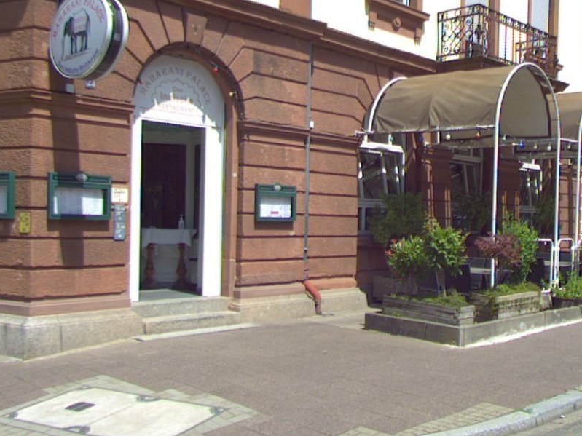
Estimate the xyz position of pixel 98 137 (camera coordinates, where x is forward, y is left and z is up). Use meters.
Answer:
(8.31, 2.16, 0.87)

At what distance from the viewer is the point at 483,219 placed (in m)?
13.8

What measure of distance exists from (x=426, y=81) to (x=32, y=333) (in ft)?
21.8

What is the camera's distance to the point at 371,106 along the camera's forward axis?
13.0 meters

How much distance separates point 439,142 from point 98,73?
6449 mm

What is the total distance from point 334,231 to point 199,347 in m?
3.93

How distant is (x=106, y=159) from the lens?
27.6 feet

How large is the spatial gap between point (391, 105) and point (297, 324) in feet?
12.3

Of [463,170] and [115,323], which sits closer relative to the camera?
[115,323]

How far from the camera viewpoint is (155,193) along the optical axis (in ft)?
42.7

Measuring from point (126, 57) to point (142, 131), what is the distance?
2601 mm

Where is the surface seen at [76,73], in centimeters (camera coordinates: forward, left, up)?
(740, 214, 139)

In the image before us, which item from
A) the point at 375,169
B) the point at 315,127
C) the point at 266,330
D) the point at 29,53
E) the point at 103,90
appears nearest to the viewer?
the point at 29,53

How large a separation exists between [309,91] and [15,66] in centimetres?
429

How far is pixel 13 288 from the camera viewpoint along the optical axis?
26.0ft

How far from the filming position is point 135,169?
1062 cm

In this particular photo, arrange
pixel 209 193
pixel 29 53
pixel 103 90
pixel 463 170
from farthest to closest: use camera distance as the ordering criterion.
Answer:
pixel 463 170, pixel 209 193, pixel 103 90, pixel 29 53

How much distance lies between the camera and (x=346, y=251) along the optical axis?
11450 millimetres

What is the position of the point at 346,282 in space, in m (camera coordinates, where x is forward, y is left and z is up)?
(11.45, -0.88, -0.99)

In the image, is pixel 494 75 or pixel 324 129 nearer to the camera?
pixel 494 75

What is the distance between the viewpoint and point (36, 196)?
7.84 m

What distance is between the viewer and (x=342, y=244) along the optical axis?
11.4 metres

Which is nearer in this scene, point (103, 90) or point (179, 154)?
point (103, 90)
